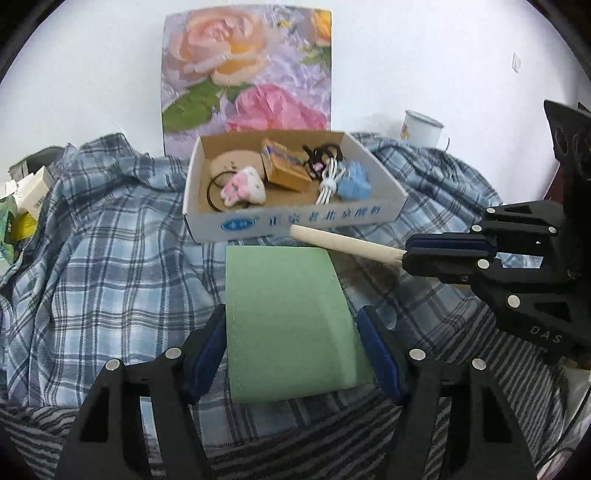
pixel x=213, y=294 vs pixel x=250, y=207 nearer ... pixel x=213, y=294
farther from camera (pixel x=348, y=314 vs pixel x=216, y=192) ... pixel x=216, y=192
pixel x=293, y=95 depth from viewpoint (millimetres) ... 323
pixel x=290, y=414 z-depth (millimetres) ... 119
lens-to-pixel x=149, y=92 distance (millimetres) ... 288
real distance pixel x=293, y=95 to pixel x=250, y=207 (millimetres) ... 232
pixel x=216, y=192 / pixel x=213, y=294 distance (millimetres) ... 138
